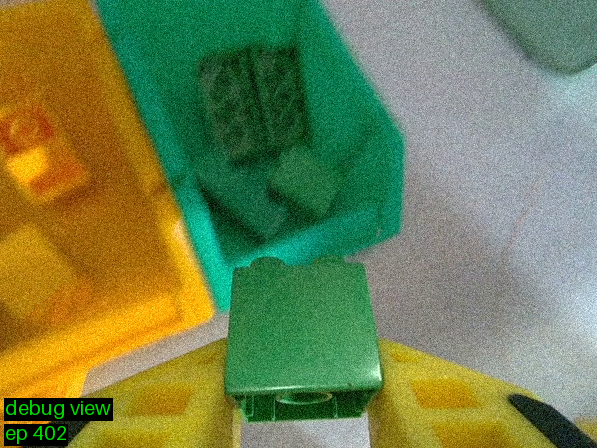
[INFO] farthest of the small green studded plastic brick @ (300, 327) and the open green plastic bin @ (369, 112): The open green plastic bin.
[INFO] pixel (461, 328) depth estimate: 24.9 cm.
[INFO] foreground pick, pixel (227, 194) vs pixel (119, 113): Pixel (119, 113).
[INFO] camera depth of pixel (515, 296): 26.3 cm.
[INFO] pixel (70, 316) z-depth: 20.1 cm.
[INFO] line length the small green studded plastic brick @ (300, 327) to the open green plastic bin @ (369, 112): 15.2 cm.
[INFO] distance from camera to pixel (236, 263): 18.8 cm.
